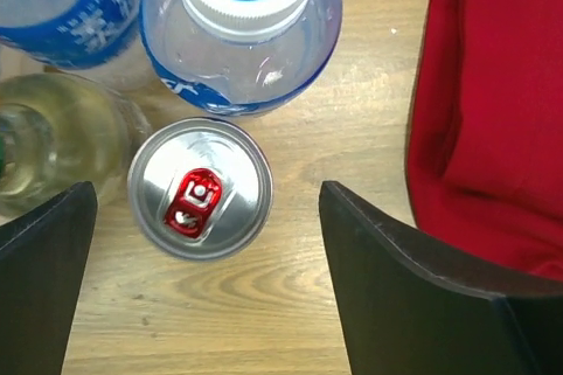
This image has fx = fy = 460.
Placing cropped thumbnails of the Pocari Sweat bottle located at (242, 5) and the green-capped bottle located at (42, 133) side by side in their original left-to-right order, which would be at the right end, the Pocari Sweat bottle located at (242, 5) or the green-capped bottle located at (42, 133)?

the Pocari Sweat bottle

If the green-capped bottle located at (42, 133) tows the Pocari Sweat bottle located at (242, 5) behind it, which way is the pair heading in the image, left or right?

left

